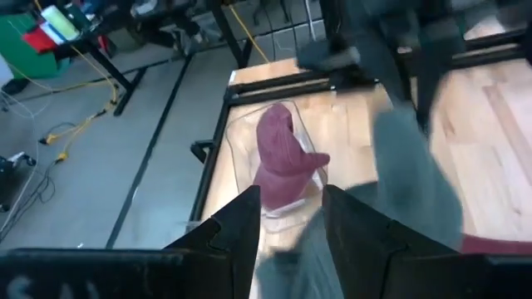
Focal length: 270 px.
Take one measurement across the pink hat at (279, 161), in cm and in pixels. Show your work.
Actual size: about 13.8 cm
Edge pixels: (257, 137), (304, 190)
Apparent size = sqrt((304 - 257)^2 + (190 - 137)^2) = 71 px
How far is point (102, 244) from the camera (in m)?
1.83
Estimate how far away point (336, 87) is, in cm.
71.1
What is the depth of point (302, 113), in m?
0.72
